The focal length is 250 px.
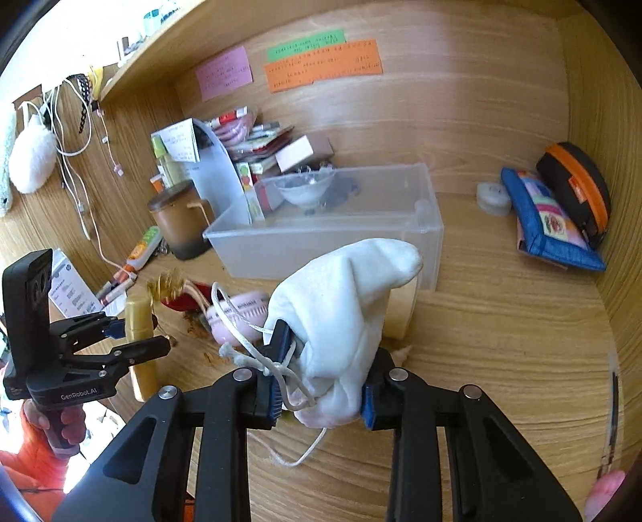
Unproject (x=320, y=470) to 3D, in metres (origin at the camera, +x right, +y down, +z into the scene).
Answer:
(0.002, 0.141, 0.128)

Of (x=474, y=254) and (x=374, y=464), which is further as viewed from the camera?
(x=474, y=254)

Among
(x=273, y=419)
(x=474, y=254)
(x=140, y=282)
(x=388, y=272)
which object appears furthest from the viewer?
(x=140, y=282)

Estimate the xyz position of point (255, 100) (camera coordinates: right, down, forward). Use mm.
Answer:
(-121, -326, 394)

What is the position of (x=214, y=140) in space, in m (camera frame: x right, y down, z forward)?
(-0.164, -0.200, 0.332)

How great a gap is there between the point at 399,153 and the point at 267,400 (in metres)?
0.411

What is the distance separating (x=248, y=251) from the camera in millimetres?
271

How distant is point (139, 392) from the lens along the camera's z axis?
0.158 meters

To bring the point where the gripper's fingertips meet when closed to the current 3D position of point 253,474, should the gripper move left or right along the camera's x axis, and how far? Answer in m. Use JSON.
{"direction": "left", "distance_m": 0.048}

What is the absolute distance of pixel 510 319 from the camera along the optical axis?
0.588ft

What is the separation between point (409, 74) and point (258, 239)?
1.089 ft

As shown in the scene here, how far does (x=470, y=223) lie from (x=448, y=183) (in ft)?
0.340

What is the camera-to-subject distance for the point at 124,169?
36.6cm

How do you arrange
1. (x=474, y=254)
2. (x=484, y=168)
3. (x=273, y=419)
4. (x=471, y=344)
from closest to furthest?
(x=273, y=419), (x=471, y=344), (x=474, y=254), (x=484, y=168)

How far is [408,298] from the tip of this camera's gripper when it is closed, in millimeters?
78

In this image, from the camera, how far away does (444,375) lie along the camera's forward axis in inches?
6.43

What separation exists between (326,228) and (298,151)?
0.215 m

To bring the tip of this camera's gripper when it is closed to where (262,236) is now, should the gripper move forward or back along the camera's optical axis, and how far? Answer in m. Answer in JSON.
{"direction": "forward", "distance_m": 0.117}

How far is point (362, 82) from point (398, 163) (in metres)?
0.152

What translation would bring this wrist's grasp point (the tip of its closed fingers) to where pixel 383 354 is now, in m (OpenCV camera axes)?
(0.025, -0.002, -0.038)

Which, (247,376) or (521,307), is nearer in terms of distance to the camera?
(247,376)

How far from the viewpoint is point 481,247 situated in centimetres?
26.1

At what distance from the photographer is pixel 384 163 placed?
39.3 cm

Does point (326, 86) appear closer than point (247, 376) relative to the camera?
No

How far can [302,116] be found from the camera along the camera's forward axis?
392 millimetres

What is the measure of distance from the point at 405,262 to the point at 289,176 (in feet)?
1.033

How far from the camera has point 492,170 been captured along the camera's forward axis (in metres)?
0.311
